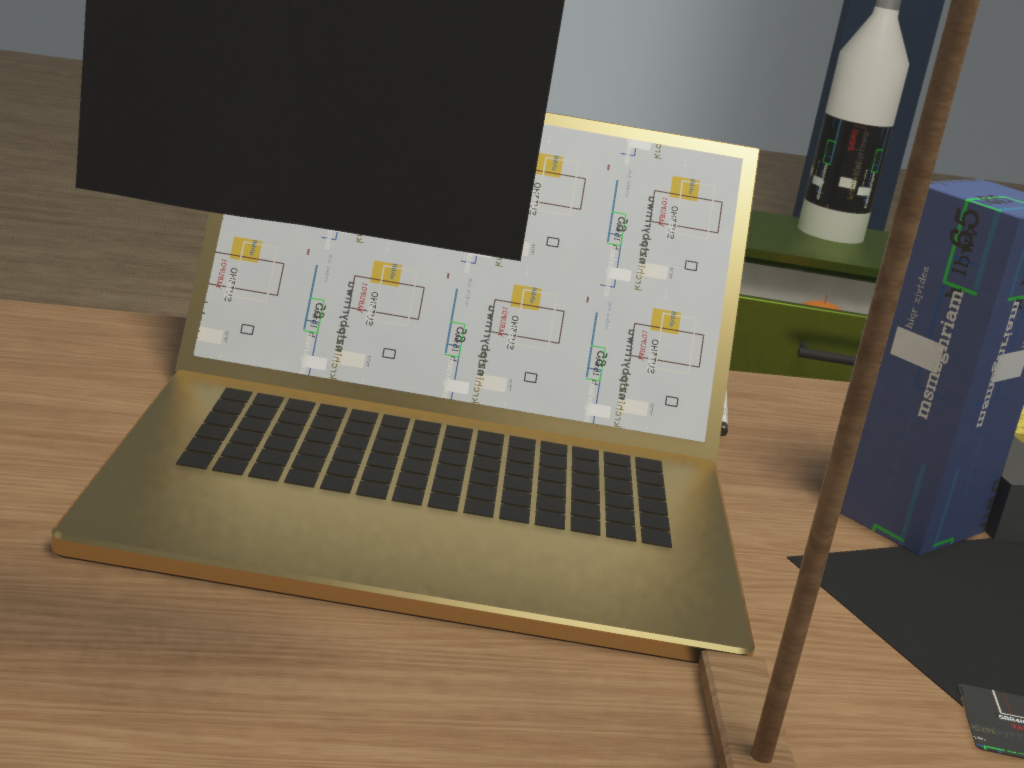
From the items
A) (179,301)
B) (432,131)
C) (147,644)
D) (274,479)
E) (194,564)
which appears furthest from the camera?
(179,301)

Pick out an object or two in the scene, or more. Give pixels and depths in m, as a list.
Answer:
- laptop [462,412]: 0.864 m

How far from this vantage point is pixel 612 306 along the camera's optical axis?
0.881 m

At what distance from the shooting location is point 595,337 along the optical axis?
877mm

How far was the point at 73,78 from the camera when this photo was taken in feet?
14.876

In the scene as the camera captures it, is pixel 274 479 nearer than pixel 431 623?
No

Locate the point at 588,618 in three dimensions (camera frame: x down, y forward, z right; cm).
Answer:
(10.9, 66.3, 3.6)

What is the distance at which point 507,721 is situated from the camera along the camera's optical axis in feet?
1.957

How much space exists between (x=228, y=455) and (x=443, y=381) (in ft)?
0.520

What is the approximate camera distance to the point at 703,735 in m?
0.610

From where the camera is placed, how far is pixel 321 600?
66.2cm

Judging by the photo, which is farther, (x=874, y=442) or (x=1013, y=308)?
(x=874, y=442)

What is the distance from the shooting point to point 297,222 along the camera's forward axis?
0.492m

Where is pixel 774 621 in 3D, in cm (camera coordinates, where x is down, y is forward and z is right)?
(11.9, 71.4, 13.2)

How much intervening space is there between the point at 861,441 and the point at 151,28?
19.99 inches

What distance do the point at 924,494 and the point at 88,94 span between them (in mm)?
522

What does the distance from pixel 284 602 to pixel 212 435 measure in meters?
0.156

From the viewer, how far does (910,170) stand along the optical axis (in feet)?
1.612
